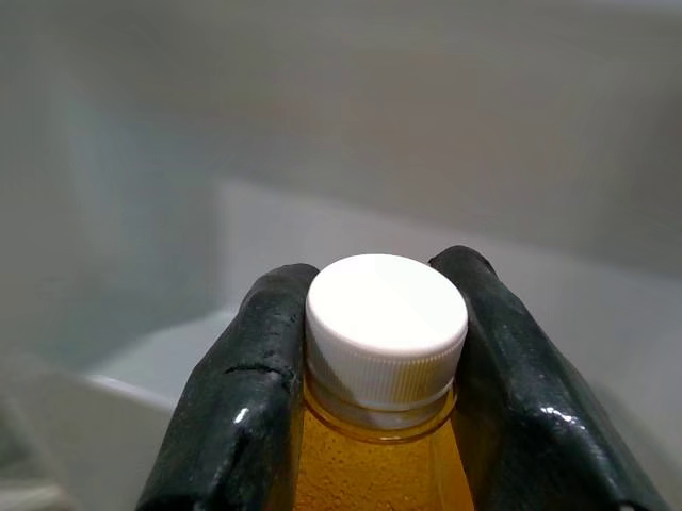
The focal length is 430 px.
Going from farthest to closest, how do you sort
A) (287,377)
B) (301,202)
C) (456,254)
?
(301,202), (456,254), (287,377)

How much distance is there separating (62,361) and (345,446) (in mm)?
215

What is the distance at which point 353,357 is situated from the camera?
64 mm

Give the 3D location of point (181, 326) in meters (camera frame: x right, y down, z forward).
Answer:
(-0.093, 0.044, 0.248)

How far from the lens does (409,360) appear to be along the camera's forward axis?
6.3 cm

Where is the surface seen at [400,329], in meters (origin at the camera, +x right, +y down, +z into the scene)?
(0.009, 0.012, 0.066)

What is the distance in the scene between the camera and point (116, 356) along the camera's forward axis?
0.230 m

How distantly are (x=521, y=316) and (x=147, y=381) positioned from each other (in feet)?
0.682

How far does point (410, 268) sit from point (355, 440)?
0.104 ft

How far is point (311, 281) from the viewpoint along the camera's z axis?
0.082 meters

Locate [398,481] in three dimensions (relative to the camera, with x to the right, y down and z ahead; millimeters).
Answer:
(10, 40, 74)

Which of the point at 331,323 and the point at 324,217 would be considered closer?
the point at 331,323

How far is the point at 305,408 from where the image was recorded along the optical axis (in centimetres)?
7.1

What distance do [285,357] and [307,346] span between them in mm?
11

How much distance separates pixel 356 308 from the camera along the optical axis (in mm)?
70

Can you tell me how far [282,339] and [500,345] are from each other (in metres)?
0.033

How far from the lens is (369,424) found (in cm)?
7.0

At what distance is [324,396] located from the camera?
0.235 ft

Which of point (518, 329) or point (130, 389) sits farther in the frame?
point (130, 389)

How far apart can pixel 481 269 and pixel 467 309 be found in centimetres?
1.4

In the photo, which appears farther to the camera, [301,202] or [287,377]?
[301,202]

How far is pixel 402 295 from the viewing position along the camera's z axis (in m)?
0.073

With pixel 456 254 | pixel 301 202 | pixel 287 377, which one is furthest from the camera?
pixel 301 202
